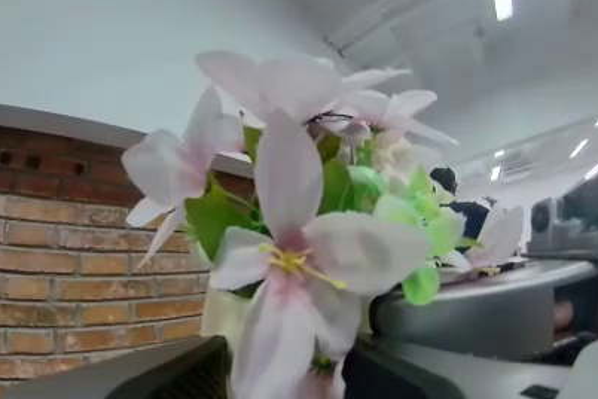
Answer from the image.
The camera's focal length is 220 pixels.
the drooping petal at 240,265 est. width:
0.020 metres
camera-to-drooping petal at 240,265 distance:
0.086 metres
